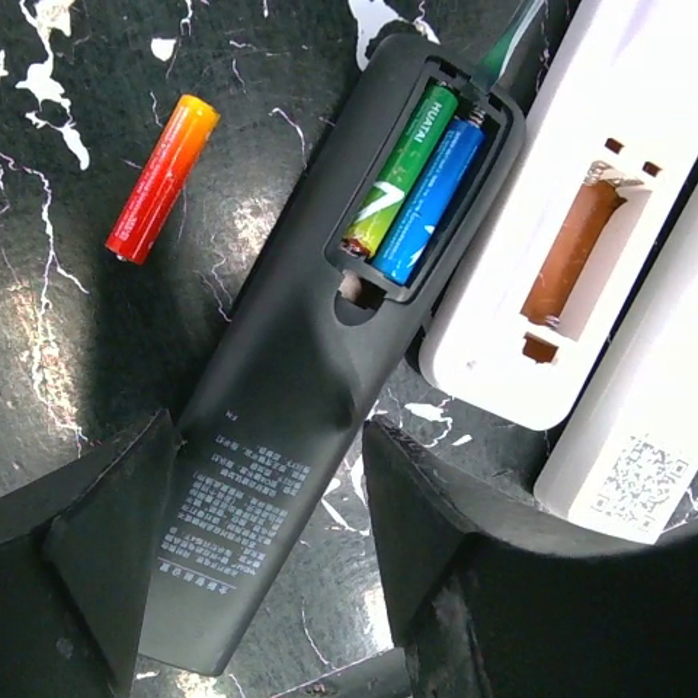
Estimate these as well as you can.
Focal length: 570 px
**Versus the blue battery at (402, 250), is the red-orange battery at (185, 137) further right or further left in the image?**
Left.

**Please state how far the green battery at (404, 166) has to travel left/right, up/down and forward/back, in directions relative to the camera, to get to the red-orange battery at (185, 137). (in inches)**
2.1 inches to the left, 0.3 inches up and 0.0 inches back.

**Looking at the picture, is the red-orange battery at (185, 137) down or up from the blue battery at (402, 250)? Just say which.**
Up.

